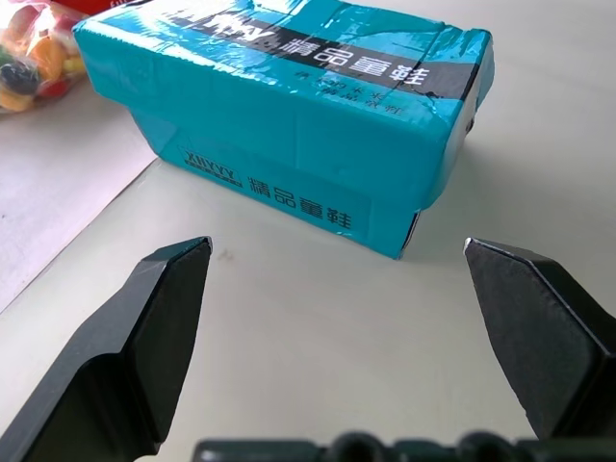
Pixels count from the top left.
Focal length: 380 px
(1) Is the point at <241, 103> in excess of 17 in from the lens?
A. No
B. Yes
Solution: A
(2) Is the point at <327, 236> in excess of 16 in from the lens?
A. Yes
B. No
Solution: B
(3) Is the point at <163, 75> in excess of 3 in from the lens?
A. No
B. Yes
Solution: B
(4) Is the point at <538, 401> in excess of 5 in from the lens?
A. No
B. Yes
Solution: A
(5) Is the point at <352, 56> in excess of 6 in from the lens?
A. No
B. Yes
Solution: B
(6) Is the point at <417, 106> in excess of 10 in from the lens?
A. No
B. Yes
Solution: A
